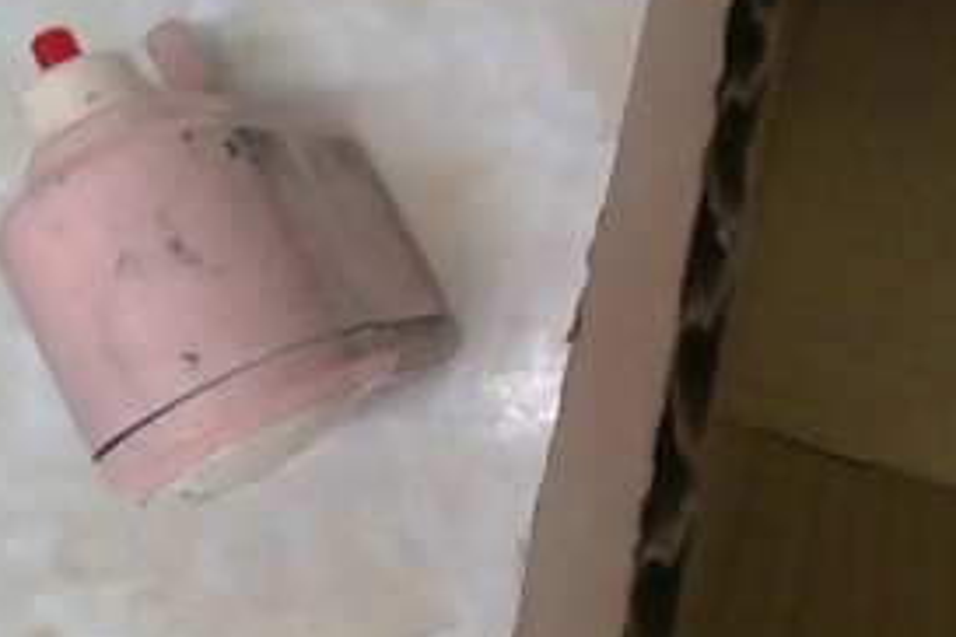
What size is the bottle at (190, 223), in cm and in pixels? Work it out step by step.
Actual size: about 8.6 cm
Edges: (106, 55), (303, 449)
Size in the image = sqrt((303 - 106)^2 + (449 - 55)^2) = 441 px
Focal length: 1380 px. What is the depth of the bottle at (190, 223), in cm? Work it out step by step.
Distance from the camera = focal length * actual size / size in the image = 1380 * 8.6 / 441 = 26.9 cm
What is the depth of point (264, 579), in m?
0.343
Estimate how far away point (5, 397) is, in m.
0.360
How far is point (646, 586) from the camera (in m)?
0.064
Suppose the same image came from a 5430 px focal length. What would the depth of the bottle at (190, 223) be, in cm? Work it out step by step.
Distance from the camera = focal length * actual size / size in the image = 5430 * 8.6 / 441 = 105.9 cm
